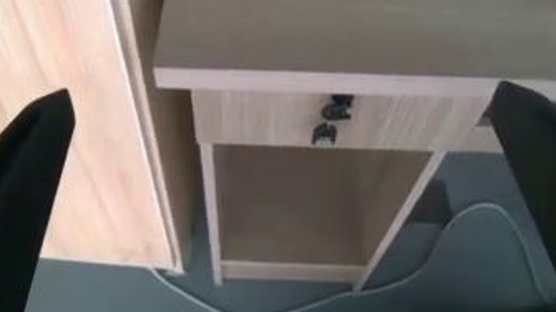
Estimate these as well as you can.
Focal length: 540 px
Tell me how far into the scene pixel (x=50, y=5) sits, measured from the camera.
448 mm or so.
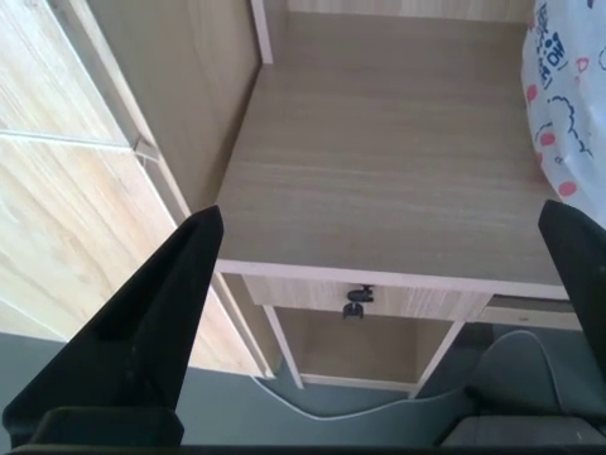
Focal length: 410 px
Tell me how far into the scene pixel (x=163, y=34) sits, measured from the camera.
374 mm or so.
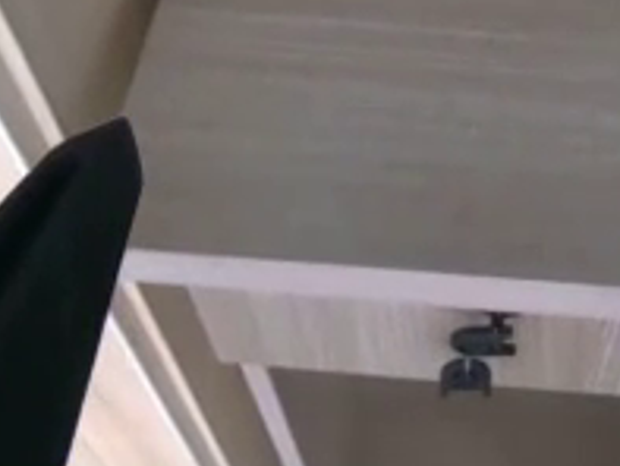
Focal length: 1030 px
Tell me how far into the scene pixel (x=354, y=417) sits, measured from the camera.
988 mm or so.
